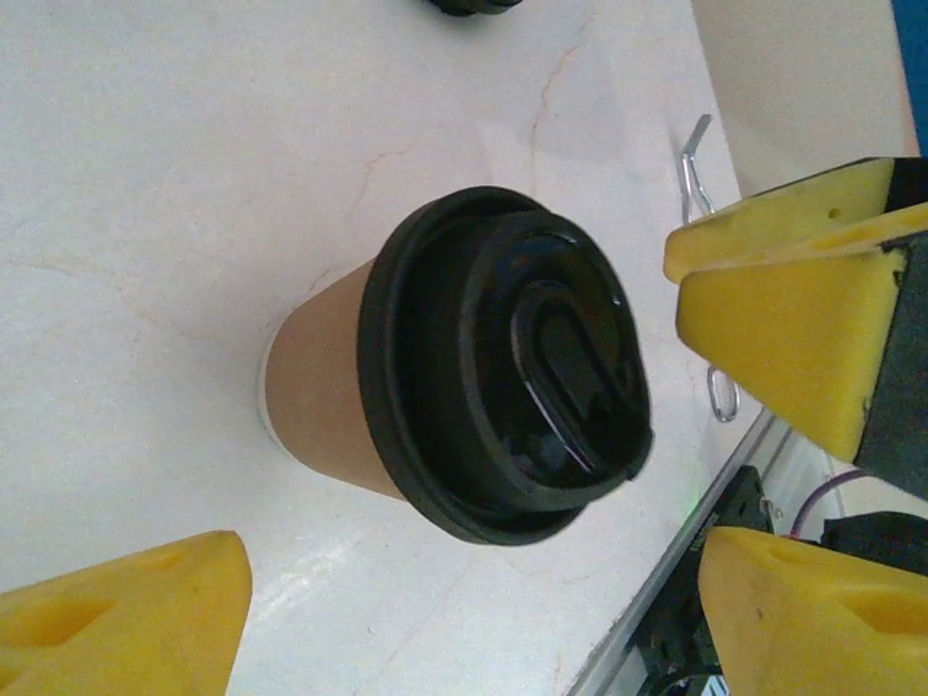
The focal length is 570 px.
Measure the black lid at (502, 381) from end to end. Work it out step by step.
Physical size ~ 8.4 cm
Opposite edges: (463, 192), (535, 540)
Size in pixels = sqrt((535 - 463)**2 + (540 - 192)**2) = 355 px
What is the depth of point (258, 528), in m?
0.184
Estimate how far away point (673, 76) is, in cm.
44.8
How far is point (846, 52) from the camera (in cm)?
48.9
